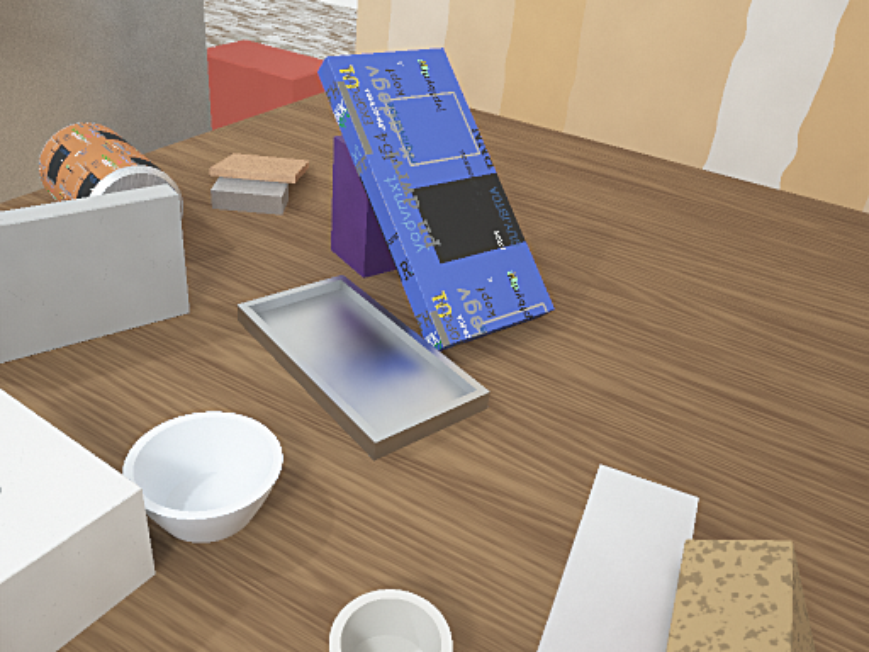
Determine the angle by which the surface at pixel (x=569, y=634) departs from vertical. 90°
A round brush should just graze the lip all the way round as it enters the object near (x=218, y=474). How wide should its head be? 0.065 m
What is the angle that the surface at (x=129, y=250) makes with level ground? 90°
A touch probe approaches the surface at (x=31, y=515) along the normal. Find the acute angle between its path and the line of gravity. 0°
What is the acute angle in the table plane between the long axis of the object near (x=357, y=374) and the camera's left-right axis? 51°
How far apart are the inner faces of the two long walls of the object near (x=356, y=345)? 0.075 m
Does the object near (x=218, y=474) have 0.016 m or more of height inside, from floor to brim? Yes
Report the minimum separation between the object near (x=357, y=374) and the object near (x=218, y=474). 0.055 m
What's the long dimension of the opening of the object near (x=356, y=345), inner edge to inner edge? 0.154 m
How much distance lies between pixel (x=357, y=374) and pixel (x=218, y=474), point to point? 0.114 m
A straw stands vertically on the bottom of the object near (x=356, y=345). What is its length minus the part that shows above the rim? 0.008 m
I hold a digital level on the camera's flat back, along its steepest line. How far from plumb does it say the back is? 33°
